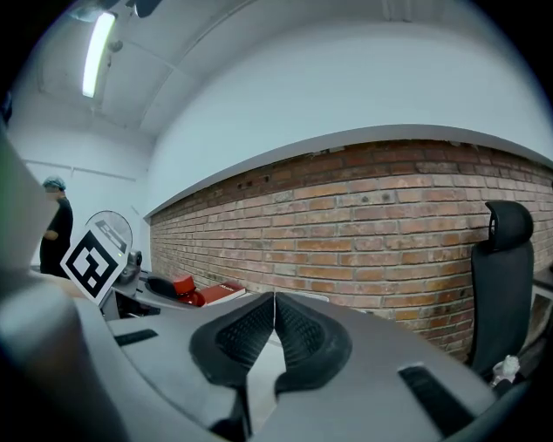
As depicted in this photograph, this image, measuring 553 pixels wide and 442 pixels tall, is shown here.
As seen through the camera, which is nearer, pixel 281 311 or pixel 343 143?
pixel 281 311

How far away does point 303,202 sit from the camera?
1.847 ft

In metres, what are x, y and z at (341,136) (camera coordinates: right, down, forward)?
(0.231, -0.304, 0.397)

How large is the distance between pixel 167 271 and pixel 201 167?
1.336 meters

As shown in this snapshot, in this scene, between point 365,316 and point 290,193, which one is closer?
point 365,316

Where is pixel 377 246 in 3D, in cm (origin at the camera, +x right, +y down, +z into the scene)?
(37.3, 9.3, 41.2)

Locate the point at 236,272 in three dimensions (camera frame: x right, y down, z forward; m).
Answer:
(-0.229, 0.295, 0.712)

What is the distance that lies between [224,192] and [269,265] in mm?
533

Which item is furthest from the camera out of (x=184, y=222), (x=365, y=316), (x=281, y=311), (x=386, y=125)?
(x=184, y=222)

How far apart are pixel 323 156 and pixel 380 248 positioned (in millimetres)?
442

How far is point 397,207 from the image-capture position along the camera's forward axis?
0.384m

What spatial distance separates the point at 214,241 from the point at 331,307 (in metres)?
0.877

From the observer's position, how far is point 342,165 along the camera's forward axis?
1.609ft

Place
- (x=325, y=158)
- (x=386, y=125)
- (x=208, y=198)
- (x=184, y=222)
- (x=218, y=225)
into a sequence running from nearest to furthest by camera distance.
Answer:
(x=386, y=125) < (x=325, y=158) < (x=218, y=225) < (x=208, y=198) < (x=184, y=222)

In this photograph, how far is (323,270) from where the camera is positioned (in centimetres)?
50.1

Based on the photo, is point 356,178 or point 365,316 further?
point 356,178

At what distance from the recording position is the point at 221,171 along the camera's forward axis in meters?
0.643

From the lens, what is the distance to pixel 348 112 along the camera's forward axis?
13.89 inches

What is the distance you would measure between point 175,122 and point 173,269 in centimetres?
179.9

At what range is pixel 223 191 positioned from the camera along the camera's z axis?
811 millimetres

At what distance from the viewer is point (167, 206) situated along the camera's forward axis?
1.205 metres

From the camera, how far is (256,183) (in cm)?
69.0

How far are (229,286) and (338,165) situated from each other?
0.813 meters
